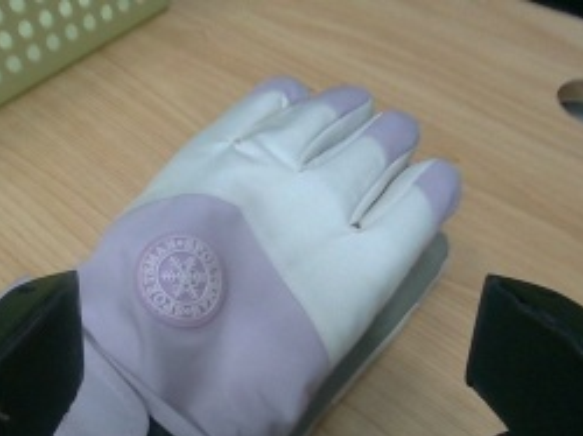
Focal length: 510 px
**Suppose you stand behind the camera facing the same way. Which shoulder, left or right, is the round embossed badge closer to?**
Left.

**Going by the picture, should the round embossed badge be shifted right or left to make it more off-centre?**
Left.

